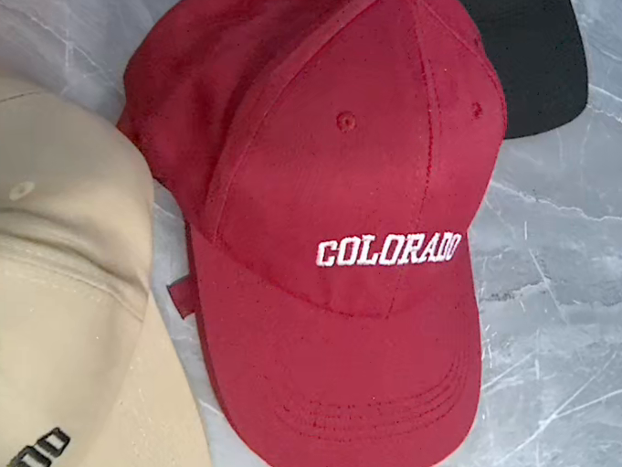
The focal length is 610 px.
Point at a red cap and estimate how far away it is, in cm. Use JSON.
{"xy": [311, 118], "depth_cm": 26.2}
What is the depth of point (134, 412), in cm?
28.2
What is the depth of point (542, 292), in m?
0.408
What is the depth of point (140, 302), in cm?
28.0
